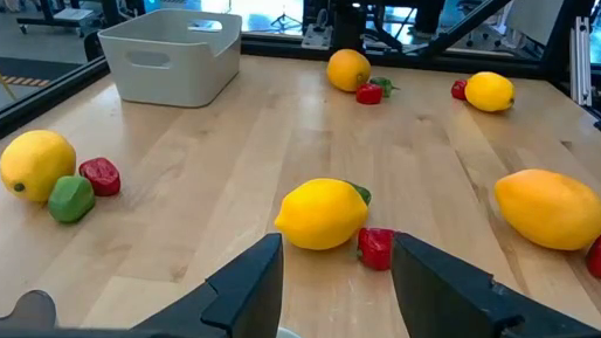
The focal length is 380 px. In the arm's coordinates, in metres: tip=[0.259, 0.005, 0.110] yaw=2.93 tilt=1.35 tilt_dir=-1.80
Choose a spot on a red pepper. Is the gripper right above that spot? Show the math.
Red pepper: pixel (98, 170)
Where the gripper would land: below the image
Offset right in the image: about -0.181 m
Offset up in the image: about 0.198 m
Image right, in the arm's axes = (cos(yaw), sin(yaw)) = (cos(2.93), sin(2.93)) = (-0.978, 0.210)
Image up, in the arm's axes = (-sin(yaw), cos(yaw)) = (-0.210, -0.978)
Move = offset right * image right + offset up * image up = -0.181 * (-0.978, 0.210) + 0.198 * (-0.210, -0.978) = (0.135, -0.232) m
Goal = tip + move = (0.259, 0.005) + (0.135, -0.232) = (0.394, -0.227) m
Length of the move = sqrt(0.135^2 + (-0.232)^2) = 0.268 m
Lined up (within 0.02 m)? 0.268 >= 0.02, so no
